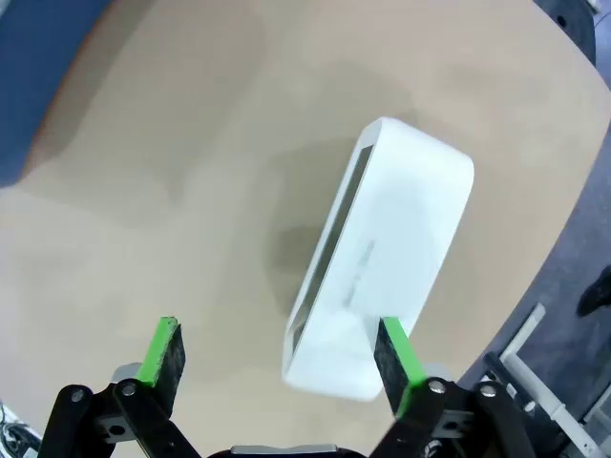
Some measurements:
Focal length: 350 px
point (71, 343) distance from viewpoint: 0.229 m
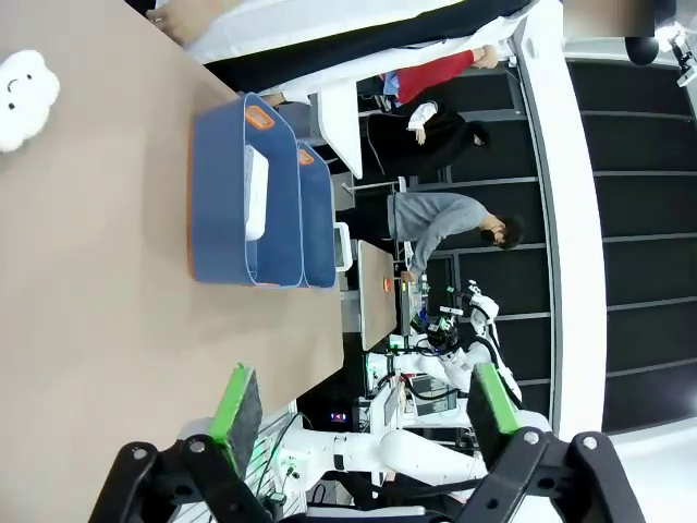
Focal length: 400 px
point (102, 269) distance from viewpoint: 0.354 m
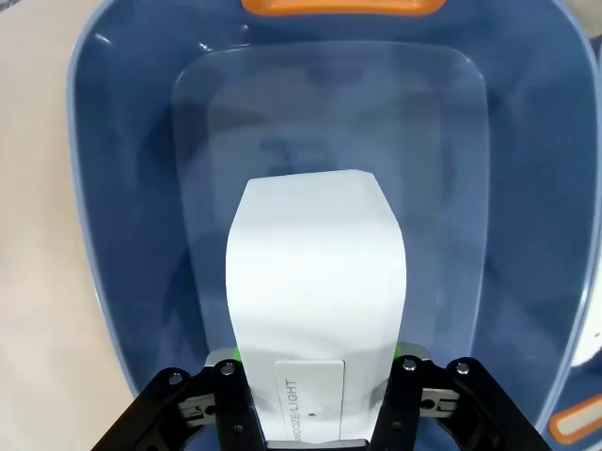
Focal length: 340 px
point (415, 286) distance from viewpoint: 0.201 m
